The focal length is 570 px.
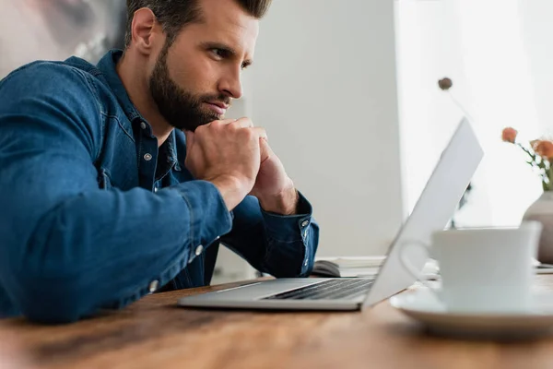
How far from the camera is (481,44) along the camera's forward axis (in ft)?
7.77

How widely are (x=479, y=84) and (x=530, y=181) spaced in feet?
1.47

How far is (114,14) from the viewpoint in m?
1.79

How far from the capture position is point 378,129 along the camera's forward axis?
2.37 metres

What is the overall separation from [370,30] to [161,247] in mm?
2011

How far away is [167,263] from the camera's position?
2.13 ft

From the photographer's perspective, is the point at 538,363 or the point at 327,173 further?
the point at 327,173

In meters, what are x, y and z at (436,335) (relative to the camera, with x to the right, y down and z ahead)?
(0.13, 0.12, 0.46)

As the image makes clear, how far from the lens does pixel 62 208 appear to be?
0.60 meters

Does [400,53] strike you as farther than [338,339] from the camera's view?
Yes

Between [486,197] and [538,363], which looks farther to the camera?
[486,197]

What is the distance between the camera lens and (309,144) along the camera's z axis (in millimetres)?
2443

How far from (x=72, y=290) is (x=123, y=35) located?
4.58ft

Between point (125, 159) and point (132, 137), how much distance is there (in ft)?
0.16

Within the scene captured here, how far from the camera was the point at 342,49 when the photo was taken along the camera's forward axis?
8.07 feet

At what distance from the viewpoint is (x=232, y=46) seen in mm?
1323

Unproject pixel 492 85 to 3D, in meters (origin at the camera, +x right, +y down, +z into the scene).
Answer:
(0.89, -0.41, 2.34)

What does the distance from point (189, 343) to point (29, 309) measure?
24 centimetres

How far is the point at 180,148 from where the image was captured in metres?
1.39

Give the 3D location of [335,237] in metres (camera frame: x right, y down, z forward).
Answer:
(0.25, 0.22, 2.38)

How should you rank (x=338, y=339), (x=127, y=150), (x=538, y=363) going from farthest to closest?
(x=127, y=150), (x=338, y=339), (x=538, y=363)

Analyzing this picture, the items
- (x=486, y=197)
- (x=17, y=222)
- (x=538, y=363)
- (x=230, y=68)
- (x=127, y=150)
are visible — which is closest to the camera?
(x=538, y=363)

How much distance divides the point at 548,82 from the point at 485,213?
58cm
